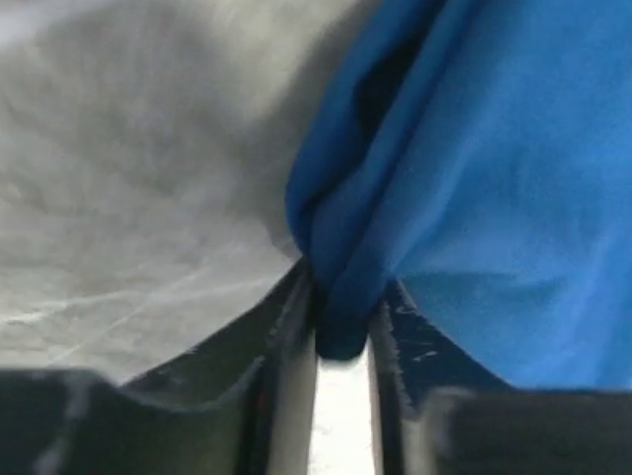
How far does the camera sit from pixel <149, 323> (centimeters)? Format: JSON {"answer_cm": 16.5}
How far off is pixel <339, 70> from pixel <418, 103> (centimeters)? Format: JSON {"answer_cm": 2.1}
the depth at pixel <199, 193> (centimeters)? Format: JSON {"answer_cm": 14.8}
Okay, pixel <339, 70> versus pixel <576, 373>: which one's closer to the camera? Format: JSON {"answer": "pixel <339, 70>"}
